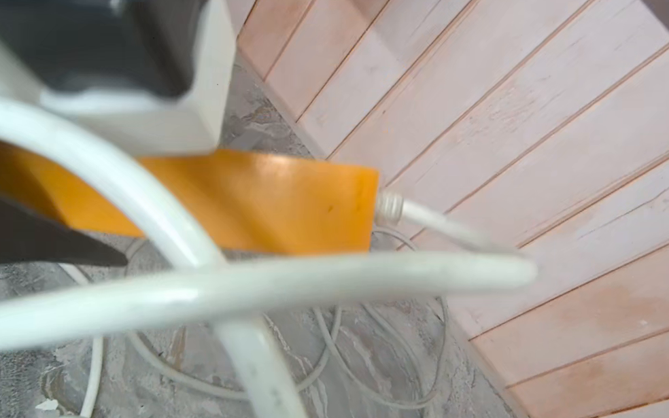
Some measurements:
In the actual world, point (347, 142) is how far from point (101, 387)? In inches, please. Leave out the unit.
15.0

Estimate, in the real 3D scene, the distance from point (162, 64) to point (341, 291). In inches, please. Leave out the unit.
1.8

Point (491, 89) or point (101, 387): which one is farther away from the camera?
point (491, 89)

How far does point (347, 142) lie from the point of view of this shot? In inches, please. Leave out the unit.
23.3

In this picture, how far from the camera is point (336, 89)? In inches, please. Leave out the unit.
22.5

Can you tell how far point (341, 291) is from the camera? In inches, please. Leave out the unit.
2.7

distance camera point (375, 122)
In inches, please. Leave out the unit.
22.0

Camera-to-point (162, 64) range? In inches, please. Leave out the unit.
3.0

